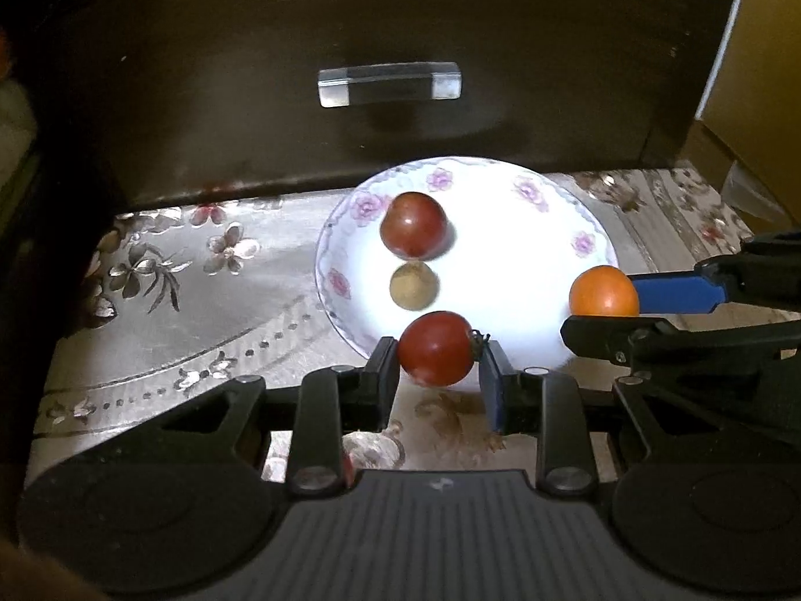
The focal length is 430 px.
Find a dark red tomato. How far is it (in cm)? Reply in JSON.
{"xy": [435, 347], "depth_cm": 13.8}
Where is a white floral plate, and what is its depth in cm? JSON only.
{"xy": [525, 237], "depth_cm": 29.5}
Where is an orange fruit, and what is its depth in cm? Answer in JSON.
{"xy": [603, 290], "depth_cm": 17.4}
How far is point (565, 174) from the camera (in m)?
0.344
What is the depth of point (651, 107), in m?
0.318
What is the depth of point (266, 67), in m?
0.243
